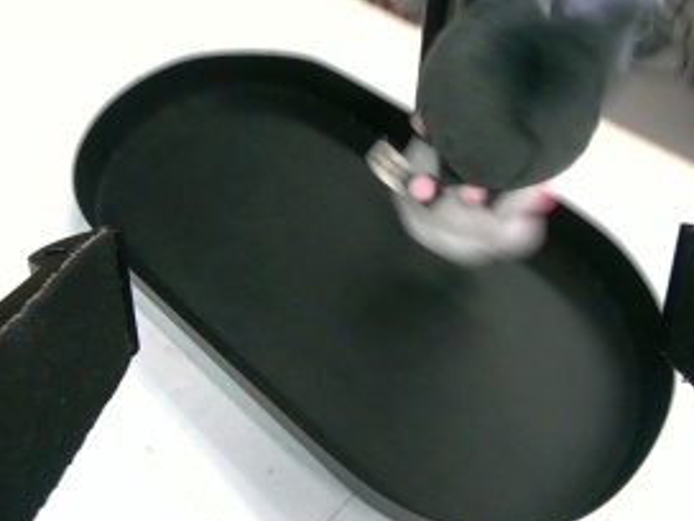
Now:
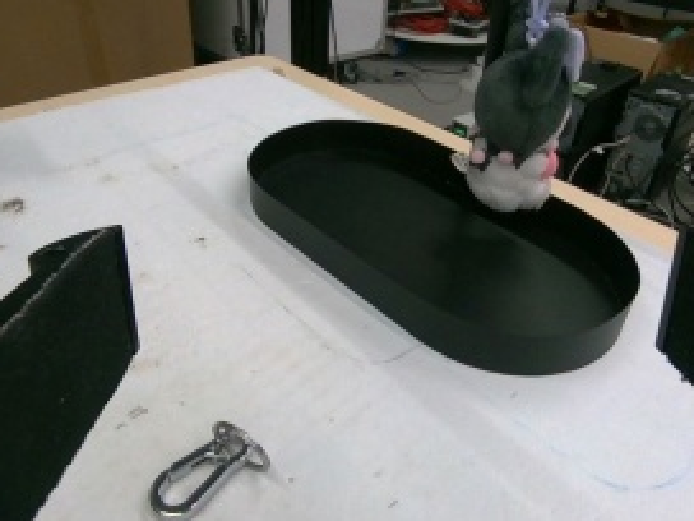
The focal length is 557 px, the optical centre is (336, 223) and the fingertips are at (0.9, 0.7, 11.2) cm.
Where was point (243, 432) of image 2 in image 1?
out of view
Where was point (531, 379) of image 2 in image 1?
out of view
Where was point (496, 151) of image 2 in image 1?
[455, 182]
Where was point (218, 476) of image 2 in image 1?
out of view
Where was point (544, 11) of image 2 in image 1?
out of view
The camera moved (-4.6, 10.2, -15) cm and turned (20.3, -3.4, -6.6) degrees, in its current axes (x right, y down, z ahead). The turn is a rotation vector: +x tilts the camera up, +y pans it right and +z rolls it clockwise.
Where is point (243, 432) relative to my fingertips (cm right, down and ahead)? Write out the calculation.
Same point in image 1: out of view, so can't triangulate
Depth ≈ 25.2 cm
Right of the camera = (x − centre x) × depth ÷ focal length = (243 − 336) × 25.2 ÷ 557 = -4.2 cm
Down from the camera = (y − centre y) × depth ÷ focal length = (432 − 223) × 25.2 ÷ 557 = 9.5 cm
From the fingertips = (right, down, depth) − fingertips = (-4.2, 9.5, 25.2) − (0.9, 0.7, 11.2) = (-5.1, 8.8, 14.0) cm
Is that point where the fingertips would close? no
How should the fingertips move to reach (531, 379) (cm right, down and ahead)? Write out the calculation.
Same point in image 1: out of view, so can't triangulate
Depth ≈ 29.0 cm
Right of the camera = (x − centre x) × depth ÷ focal length = (531 − 336) × 29.0 ÷ 557 = 10.2 cm
Down from the camera = (y − centre y) × depth ÷ focal length = (379 − 223) × 29.0 ÷ 557 = 8.1 cm
From the fingertips = (right, down, depth) − fingertips = (10.2, 8.1, 29.0) − (0.9, 0.7, 11.2) = (9.3, 7.4, 17.8) cm
Is that point where the fingertips would close? no
